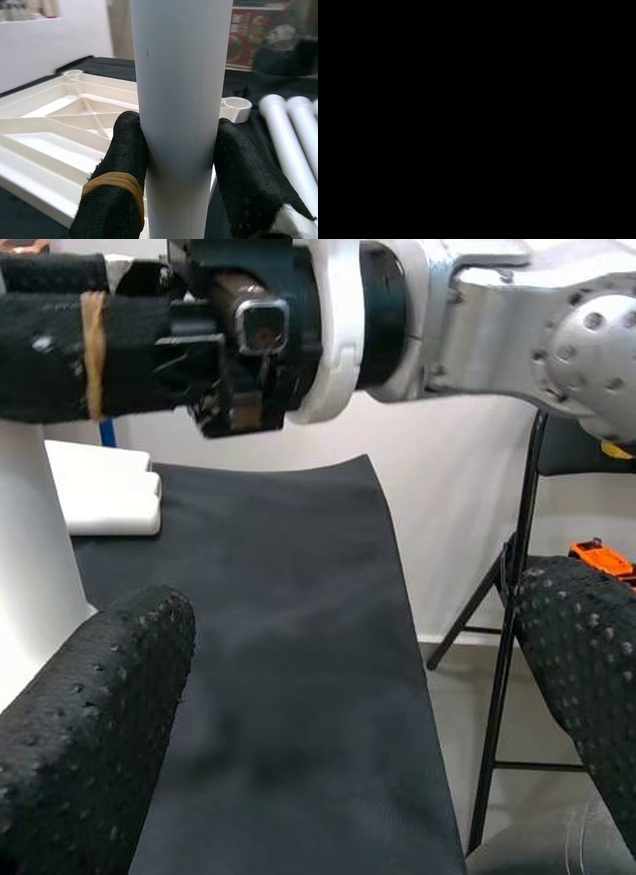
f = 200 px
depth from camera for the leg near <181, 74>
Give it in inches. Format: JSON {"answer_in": 2.5}
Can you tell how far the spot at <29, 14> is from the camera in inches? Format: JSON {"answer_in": 28.7}
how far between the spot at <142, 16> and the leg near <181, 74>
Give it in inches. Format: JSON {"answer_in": 0.8}
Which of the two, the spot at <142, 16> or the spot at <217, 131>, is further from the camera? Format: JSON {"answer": "spot at <217, 131>"}
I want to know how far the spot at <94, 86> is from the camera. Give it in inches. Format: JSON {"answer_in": 19.4}
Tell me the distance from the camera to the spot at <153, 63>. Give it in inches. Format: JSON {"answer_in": 2.5}
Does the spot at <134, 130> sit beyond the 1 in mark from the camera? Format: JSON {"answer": true}
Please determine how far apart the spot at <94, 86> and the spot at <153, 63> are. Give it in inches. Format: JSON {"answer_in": 18.1}
